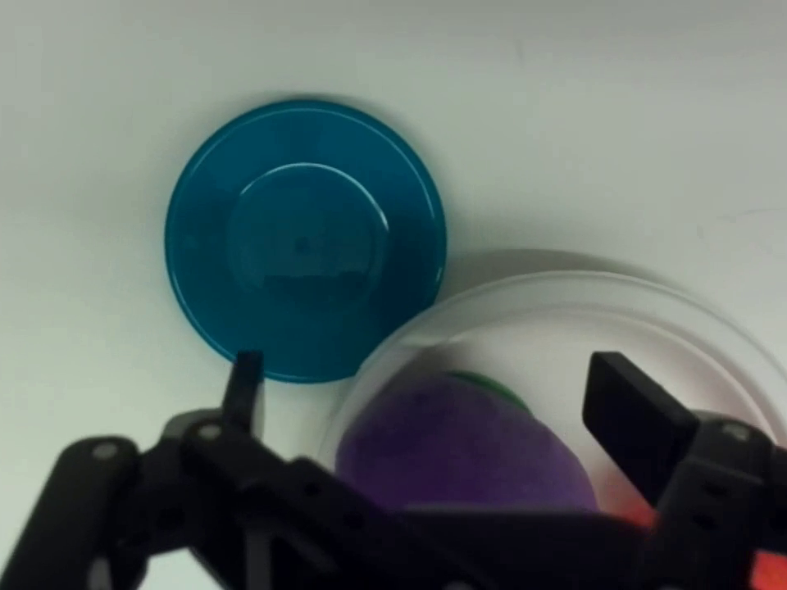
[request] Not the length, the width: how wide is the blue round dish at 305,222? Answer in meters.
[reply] That'd be about 0.100 m.
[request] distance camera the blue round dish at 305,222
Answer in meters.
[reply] Looks like 0.217 m.
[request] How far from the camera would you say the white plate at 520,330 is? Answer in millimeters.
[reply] Roughly 216 mm from the viewpoint.
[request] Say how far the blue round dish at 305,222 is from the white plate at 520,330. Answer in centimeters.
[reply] I'd say 8.7 cm.
